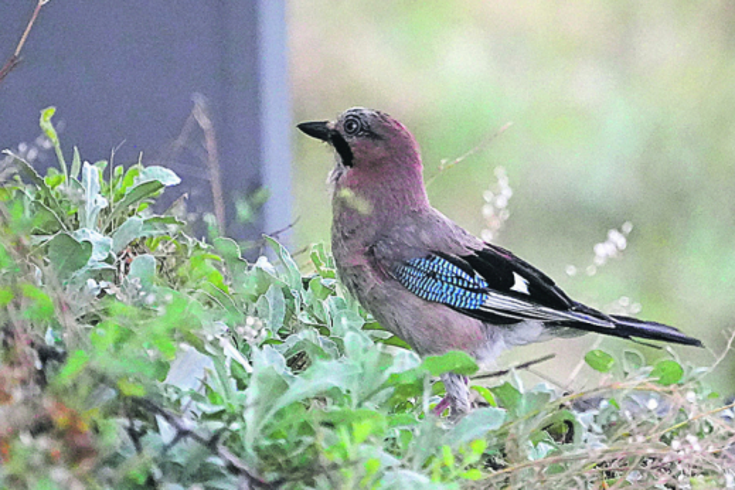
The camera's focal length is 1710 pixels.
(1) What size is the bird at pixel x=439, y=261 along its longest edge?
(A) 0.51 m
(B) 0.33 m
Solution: B
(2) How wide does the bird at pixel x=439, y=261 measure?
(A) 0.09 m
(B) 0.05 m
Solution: A
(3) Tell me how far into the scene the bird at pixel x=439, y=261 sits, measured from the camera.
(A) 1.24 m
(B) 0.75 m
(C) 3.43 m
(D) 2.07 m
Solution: A
